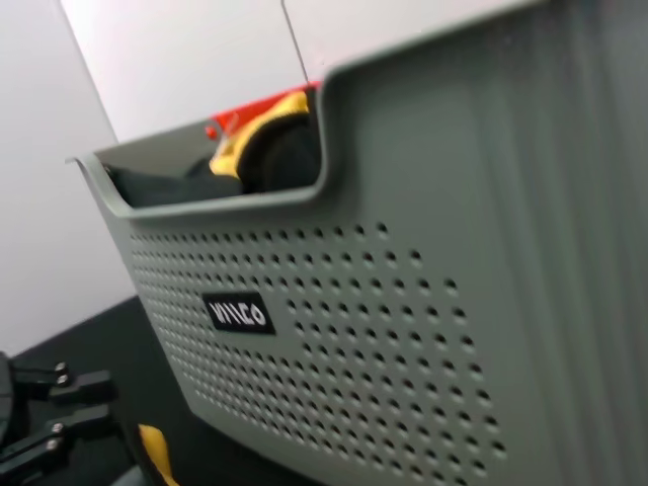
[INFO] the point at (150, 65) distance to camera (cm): 73.7
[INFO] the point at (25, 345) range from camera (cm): 69.6
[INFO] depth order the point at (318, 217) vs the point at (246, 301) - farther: point at (246, 301)
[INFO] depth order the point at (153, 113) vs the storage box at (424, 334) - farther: point at (153, 113)
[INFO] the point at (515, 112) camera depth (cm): 18.2
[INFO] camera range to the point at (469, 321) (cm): 22.0
